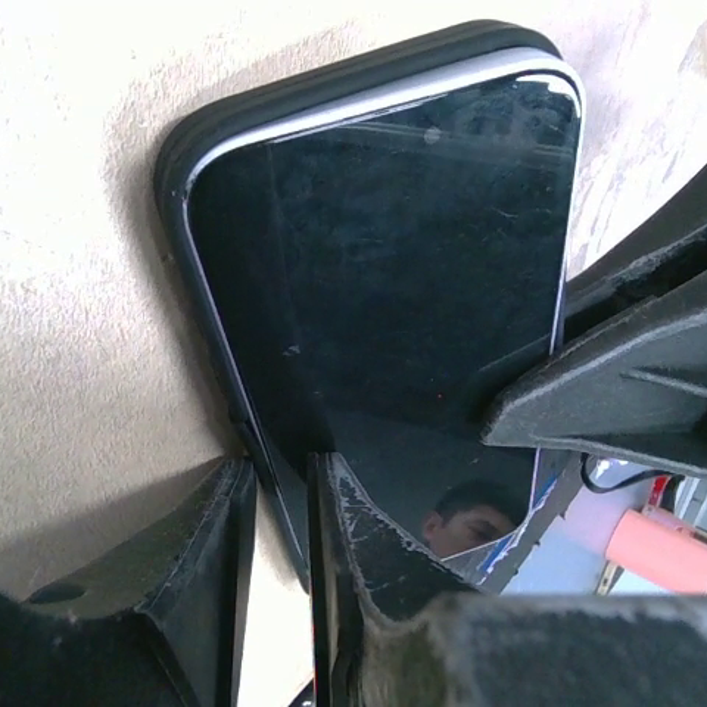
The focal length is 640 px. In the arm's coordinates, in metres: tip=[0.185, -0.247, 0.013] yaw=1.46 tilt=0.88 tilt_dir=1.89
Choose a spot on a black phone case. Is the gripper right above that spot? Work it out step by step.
Black phone case: at (469, 40)
Going straight down, the gripper lands at: (282, 466)
Error right in the image ≈ 0.021 m
Error up in the image ≈ 0.090 m
Image right, in the arm's axes = (cos(yaw), sin(yaw)) = (cos(1.46), sin(1.46)) = (0.111, 0.994)
Image up, in the arm's axes = (-sin(yaw), cos(yaw)) = (-0.994, 0.111)
Move = error right · image right + error up · image up = 0.021 · (0.111, 0.994) + 0.090 · (-0.994, 0.111) = (-0.087, 0.031) m
Goal = tip + move = (0.185, -0.247) + (-0.087, 0.031) = (0.098, -0.216) m
Distance to move = √((-0.087)² + 0.031²) = 0.092 m
Lined up (within 0.02 m)? 0.092 ≥ 0.02, so no
